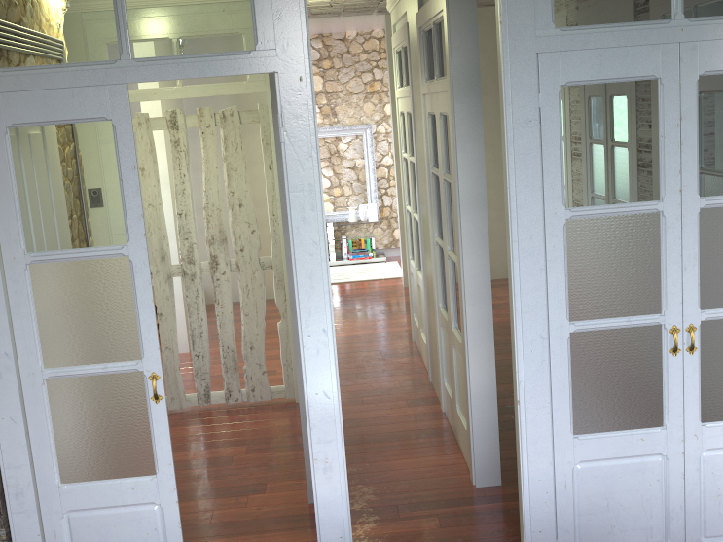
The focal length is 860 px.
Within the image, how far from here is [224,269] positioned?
19.7 feet

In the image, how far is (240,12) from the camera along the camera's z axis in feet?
9.75

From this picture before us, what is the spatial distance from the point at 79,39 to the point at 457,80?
6.26ft

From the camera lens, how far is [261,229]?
9.50 metres

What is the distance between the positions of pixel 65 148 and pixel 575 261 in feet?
6.18

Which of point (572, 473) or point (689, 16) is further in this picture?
point (572, 473)

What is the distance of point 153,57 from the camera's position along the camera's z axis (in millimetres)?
2982

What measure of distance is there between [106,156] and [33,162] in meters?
0.25

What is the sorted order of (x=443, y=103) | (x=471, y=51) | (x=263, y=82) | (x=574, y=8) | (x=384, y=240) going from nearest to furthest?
(x=574, y=8), (x=471, y=51), (x=443, y=103), (x=263, y=82), (x=384, y=240)

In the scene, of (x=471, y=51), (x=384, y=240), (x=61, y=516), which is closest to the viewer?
(x=61, y=516)

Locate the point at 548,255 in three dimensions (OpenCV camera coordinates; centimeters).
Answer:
(69, -6, 317)

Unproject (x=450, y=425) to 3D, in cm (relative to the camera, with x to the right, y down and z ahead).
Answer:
(56, 99, 550)

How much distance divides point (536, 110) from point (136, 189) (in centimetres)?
145

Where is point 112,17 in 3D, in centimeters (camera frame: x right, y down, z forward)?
(-85, -87, 295)

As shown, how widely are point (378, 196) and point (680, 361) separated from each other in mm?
8443

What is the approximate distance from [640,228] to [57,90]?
2145mm

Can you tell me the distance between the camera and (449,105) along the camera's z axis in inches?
171

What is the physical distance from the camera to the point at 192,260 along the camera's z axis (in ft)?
19.6

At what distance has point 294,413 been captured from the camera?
19.5 feet

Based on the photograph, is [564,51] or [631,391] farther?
[631,391]

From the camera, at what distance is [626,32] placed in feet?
9.92

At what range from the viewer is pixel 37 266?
3097mm

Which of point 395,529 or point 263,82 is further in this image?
point 263,82
